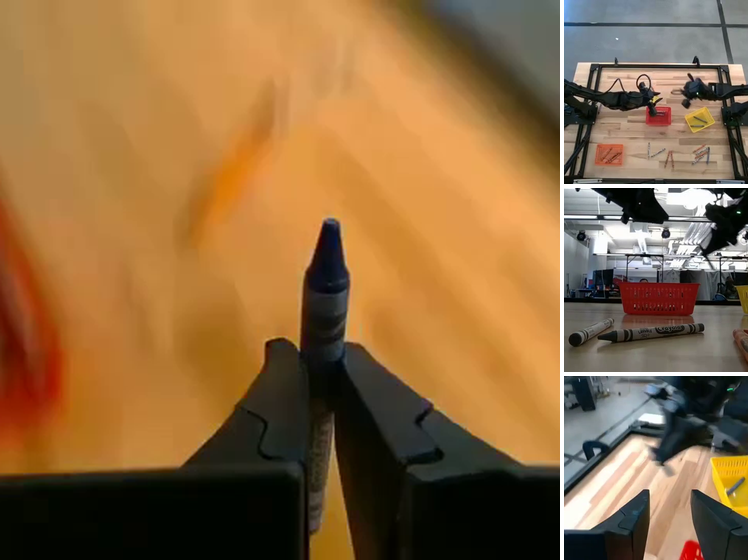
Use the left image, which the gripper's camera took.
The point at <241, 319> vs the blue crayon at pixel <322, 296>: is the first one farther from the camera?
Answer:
Yes
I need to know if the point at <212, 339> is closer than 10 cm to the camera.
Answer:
No
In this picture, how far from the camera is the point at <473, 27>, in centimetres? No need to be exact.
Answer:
38
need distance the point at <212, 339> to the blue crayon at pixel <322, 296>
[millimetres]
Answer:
183
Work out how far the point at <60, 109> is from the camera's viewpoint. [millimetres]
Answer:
321
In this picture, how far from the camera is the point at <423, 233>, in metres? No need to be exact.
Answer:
0.30
